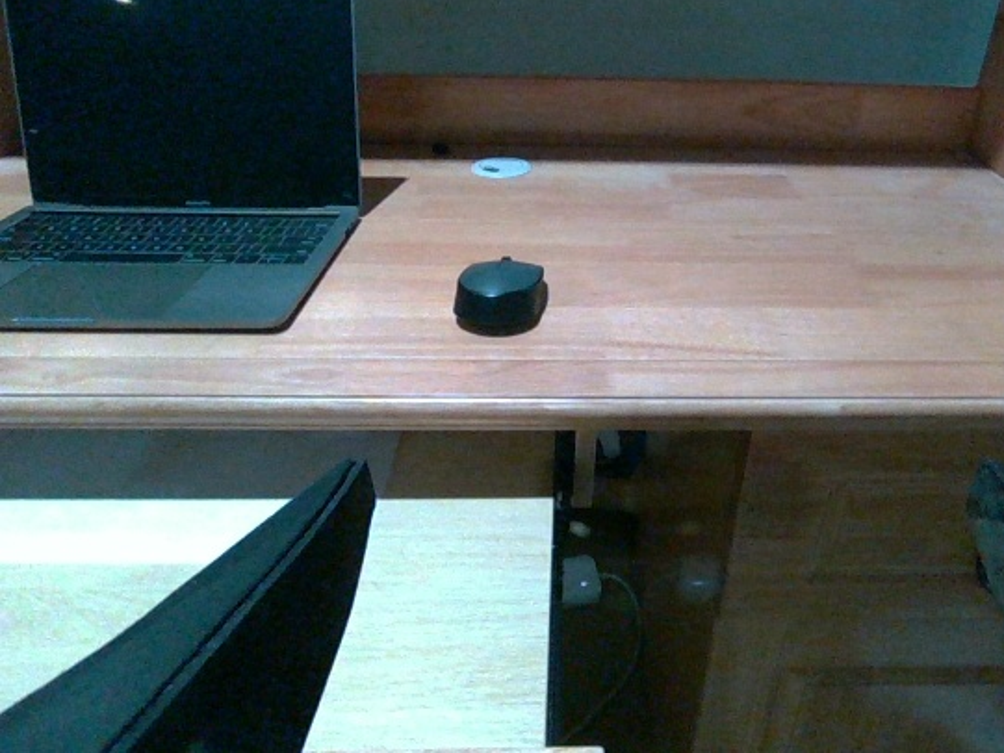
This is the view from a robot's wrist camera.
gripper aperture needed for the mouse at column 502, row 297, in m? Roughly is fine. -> 0.06 metres
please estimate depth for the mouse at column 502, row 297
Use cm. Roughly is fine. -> 49 centimetres
